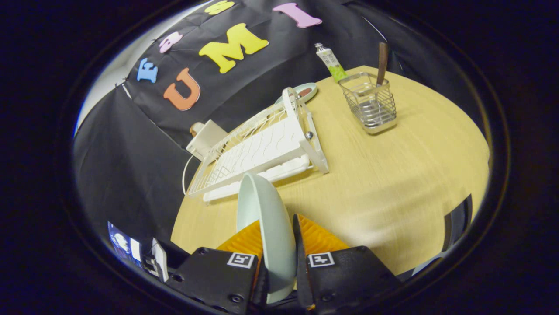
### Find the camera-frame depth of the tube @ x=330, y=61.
14.2 in

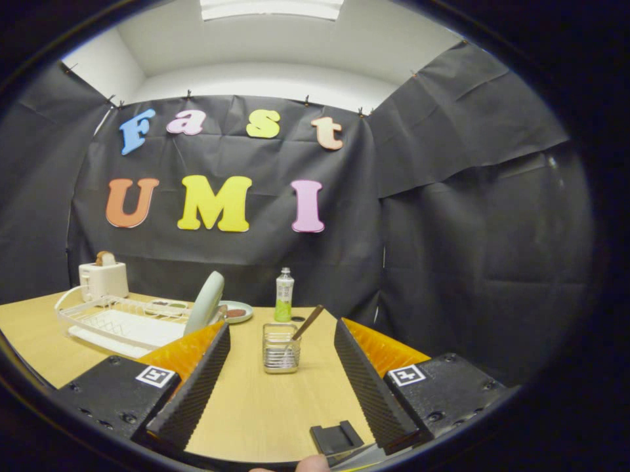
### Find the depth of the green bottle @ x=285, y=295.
26.9 in

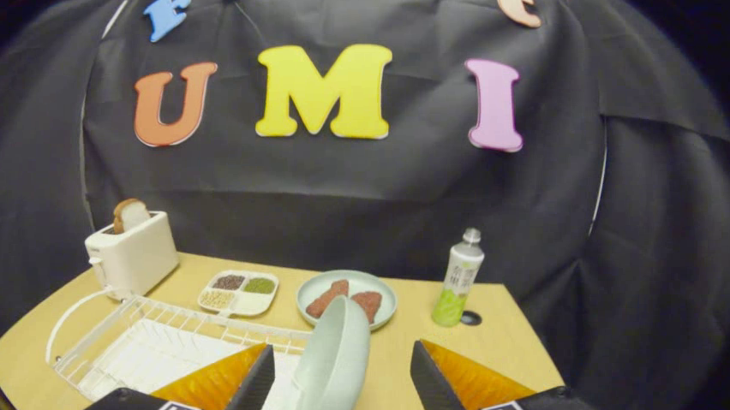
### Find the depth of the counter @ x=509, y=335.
17.7 in

